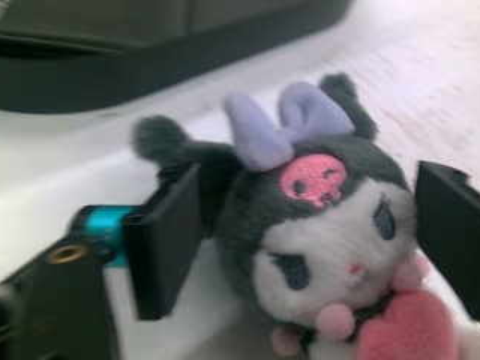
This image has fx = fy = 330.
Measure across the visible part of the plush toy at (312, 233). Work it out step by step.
Real span ≈ 5.8 cm
Endpoints: (230, 280), (405, 181)
Span in pixels = √((405 - 230)² + (280 - 181)²) = 201 px
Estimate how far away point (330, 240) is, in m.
0.082
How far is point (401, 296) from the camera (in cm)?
8.3
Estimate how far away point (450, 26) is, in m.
0.291
